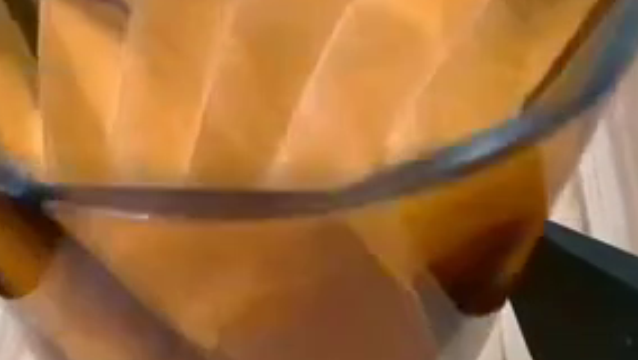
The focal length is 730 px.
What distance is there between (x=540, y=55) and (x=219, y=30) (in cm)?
6.0

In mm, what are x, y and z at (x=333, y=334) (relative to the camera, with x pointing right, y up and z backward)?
(1, -17, -83)

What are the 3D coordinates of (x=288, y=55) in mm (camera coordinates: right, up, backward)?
(-6, 25, -143)

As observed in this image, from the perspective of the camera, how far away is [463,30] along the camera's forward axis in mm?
124

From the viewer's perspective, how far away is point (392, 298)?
3.13 inches

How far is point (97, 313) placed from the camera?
0.259ft

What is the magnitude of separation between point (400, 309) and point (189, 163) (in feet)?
0.250

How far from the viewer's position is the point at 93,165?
0.443 ft

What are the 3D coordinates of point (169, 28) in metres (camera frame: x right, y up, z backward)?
(-0.029, 0.029, -0.136)

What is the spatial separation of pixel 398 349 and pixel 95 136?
0.240ft

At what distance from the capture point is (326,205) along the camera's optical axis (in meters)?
0.065

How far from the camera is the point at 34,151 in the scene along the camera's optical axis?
12.3 centimetres

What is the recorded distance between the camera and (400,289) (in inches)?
3.10

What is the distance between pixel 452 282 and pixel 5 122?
77mm

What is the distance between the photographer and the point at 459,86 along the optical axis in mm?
127

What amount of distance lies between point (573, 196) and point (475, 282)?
142mm

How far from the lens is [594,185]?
221mm
